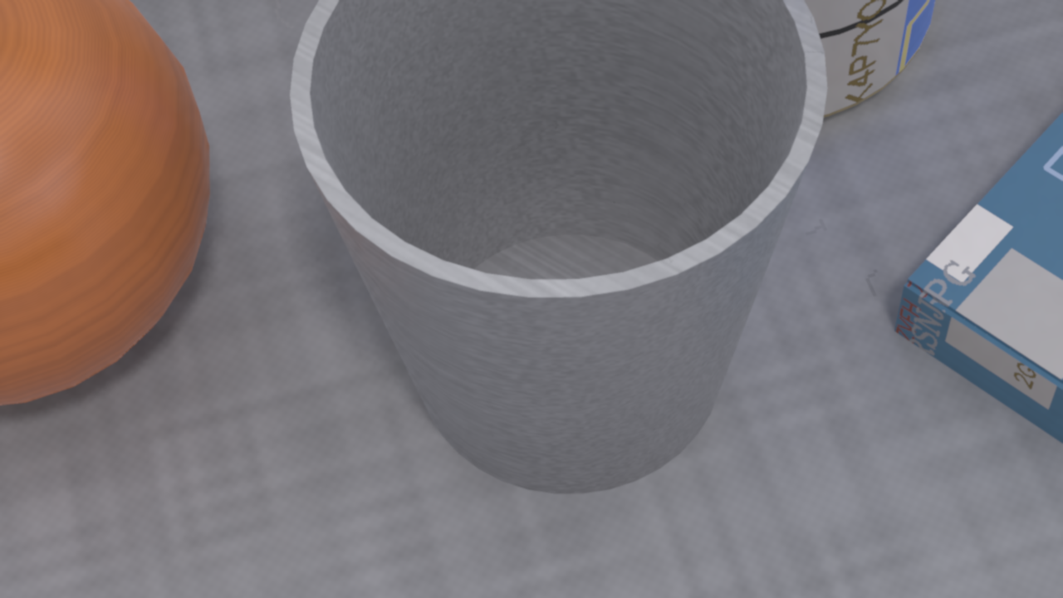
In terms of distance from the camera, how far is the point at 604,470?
34.2cm

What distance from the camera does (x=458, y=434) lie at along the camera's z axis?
344mm

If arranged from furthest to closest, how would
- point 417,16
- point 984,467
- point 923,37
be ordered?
point 923,37 > point 984,467 > point 417,16

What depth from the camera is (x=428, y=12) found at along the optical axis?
1.073 ft

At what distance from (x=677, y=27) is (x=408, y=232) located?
0.196ft

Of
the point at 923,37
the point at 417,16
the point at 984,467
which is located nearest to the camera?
the point at 417,16

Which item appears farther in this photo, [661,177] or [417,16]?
[661,177]

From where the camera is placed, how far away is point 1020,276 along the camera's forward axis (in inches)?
13.91

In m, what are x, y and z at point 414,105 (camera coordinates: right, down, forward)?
(-0.020, -0.033, 0.337)

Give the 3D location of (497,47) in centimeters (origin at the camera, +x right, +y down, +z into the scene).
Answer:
(-0.6, -4.3, 34.0)

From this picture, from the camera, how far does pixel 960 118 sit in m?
0.394

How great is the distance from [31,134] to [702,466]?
130mm

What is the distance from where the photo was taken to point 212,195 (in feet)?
1.282

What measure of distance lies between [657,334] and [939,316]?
80 mm

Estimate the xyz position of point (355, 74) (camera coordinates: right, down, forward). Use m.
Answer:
(-0.028, -0.036, 0.318)

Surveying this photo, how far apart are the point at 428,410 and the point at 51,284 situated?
0.073 meters

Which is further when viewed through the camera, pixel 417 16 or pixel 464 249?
pixel 464 249

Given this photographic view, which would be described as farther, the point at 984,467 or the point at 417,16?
the point at 984,467

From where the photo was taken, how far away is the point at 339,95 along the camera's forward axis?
31.3 centimetres

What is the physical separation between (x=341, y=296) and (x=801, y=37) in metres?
0.116

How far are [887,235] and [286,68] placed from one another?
127 millimetres

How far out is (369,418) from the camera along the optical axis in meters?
0.362

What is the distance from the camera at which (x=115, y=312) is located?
33.1 cm
